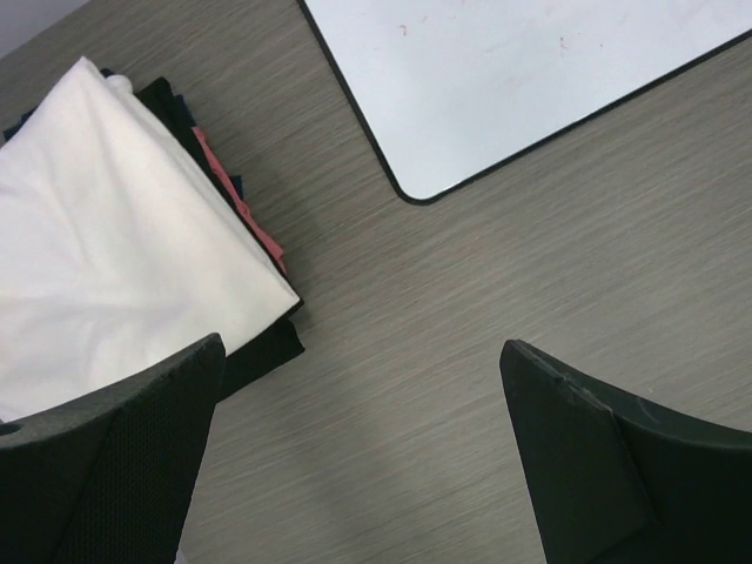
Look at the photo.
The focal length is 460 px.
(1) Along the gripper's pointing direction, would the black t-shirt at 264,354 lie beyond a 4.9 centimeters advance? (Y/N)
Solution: Y
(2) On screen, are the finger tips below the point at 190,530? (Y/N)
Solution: N.
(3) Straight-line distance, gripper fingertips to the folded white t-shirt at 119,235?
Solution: Roughly 10.1 inches.
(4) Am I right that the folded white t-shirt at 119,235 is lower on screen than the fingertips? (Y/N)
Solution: N.
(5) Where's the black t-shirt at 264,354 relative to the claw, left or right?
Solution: Pretty sure it's left.
